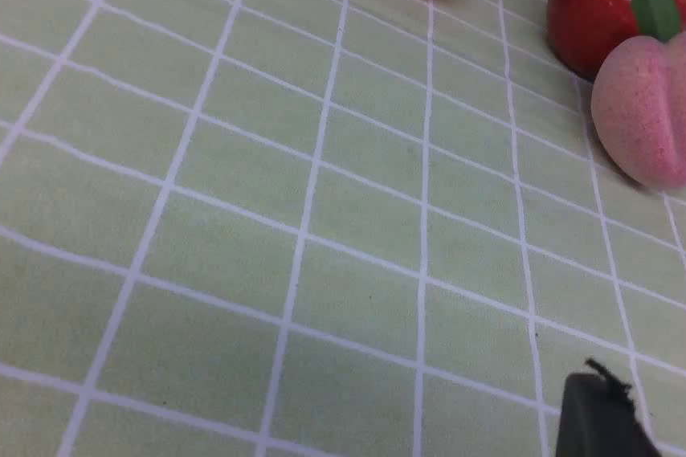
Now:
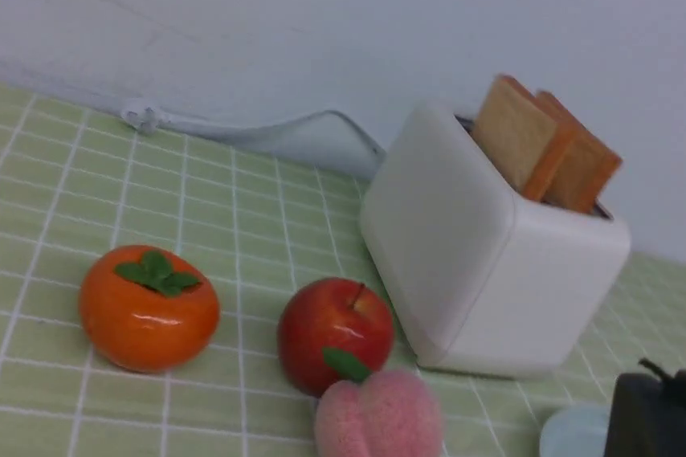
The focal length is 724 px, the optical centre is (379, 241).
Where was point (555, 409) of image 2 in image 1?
out of view
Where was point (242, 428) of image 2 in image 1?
[506, 75]
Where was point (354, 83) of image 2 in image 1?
out of view
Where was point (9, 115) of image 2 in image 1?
out of view
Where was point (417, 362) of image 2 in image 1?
hidden
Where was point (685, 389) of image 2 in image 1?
on the gripper
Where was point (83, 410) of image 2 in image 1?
[349, 1]
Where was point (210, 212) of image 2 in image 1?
out of view
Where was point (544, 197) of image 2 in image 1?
out of view
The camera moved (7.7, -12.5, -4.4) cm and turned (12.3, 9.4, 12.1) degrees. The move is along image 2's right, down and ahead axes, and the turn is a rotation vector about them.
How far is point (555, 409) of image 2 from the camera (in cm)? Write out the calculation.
Same point in image 1: out of view, so can't triangulate
Depth ≈ 60.6 cm
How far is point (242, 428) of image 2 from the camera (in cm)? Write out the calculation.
Same point in image 1: (506, 75)
Lens distortion: small
With the camera's turn undone = (506, 75) rotated by (-12.3, -9.4, -12.1) degrees = (365, 224)
Shift in y = 224 - 428 = -204 px
Pixels from centre = 224 - 241 = -17 px
Depth = (focal length · move down - pixels from centre · move ahead) / shift = (724 · (-12.5) - (-17) · (-4.4)) / (-204) = (-9050 - 74.8) / (-204) = -9124.8 / (-204) = 44.7 cm
